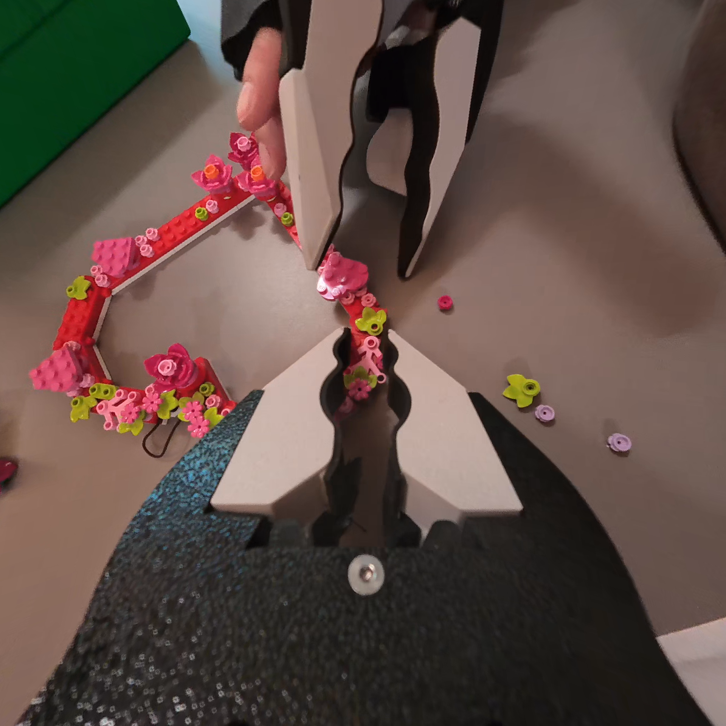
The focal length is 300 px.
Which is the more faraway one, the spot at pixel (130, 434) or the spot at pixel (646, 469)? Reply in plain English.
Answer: Of the pair the spot at pixel (130, 434) and the spot at pixel (646, 469), the one farther out is the spot at pixel (130, 434).
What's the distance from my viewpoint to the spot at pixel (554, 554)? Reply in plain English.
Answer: From the lens, the spot at pixel (554, 554) is about 0.056 m away.
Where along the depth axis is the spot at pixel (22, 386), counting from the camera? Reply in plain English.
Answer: The spot at pixel (22, 386) has a depth from the camera of 0.185 m.
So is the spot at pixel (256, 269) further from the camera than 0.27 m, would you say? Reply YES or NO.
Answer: NO
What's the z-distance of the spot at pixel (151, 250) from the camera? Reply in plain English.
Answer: Seen from the camera, the spot at pixel (151, 250) lies at a depth of 0.185 m.
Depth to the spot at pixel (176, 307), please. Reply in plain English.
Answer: In camera coordinates, the spot at pixel (176, 307) has a depth of 0.185 m.
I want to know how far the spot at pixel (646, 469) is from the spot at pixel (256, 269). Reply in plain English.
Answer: Taking depth into account, the spot at pixel (646, 469) and the spot at pixel (256, 269) are 0.219 m apart.
